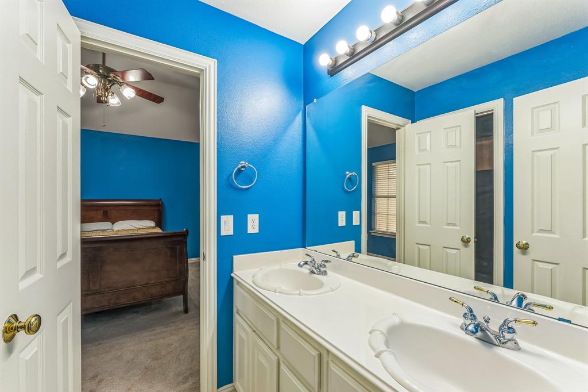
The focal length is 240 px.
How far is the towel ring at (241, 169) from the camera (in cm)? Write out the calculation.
Edges: (244, 161), (244, 189)
Real size ≈ 17.9 cm
Apparent size = 189 - 161 = 28 px
Depth = focal length × real size / apparent size = 240 × 17.9 / 28 = 153.4 cm
